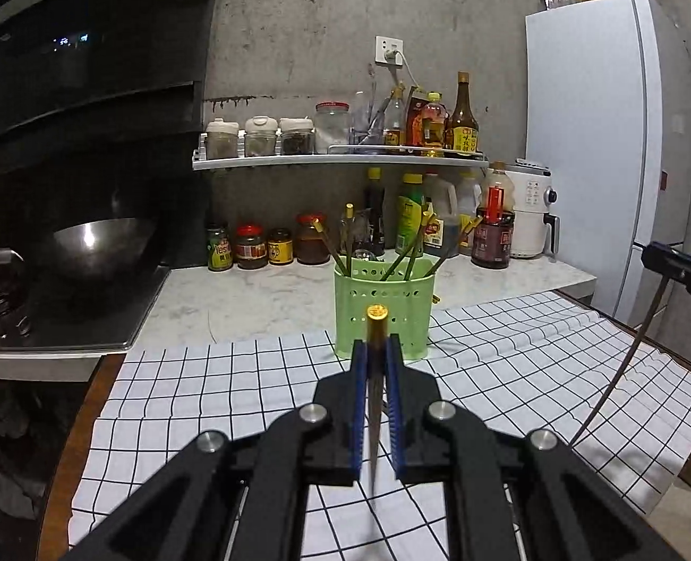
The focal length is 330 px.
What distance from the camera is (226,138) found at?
0.673 meters

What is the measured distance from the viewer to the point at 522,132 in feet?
3.229

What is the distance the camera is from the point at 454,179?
92.1 cm

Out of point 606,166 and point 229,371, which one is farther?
point 606,166

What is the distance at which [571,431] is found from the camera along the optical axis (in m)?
0.293

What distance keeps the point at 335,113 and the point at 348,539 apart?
814 mm

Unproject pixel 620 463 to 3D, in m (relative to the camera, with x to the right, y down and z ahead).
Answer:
(0.303, 0.214, 0.226)

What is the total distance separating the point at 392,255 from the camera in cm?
95.3

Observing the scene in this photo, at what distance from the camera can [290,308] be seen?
63.6 cm

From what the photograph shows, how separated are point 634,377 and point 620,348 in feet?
0.313

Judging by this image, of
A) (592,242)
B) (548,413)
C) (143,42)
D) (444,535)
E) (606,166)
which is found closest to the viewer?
(444,535)

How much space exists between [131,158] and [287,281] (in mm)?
533

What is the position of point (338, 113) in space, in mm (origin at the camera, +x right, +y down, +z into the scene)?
(-24, -409, 733)

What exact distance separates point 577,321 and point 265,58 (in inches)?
38.14

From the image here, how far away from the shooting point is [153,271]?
2.556ft

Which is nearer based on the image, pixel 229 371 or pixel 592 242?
pixel 229 371

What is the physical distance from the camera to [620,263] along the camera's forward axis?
693 mm

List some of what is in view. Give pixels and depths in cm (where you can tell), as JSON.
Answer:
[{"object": "brown chopstick", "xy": [376, 391]}, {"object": "shelf", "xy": [341, 160], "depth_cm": 73.8}, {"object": "checkered cloth", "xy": [214, 391], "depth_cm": 38.6}, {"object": "white fridge", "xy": [596, 152], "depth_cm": 70.7}, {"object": "green perforated utensil holder", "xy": [409, 329], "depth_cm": 45.3}, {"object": "wok", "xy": [102, 242]}]
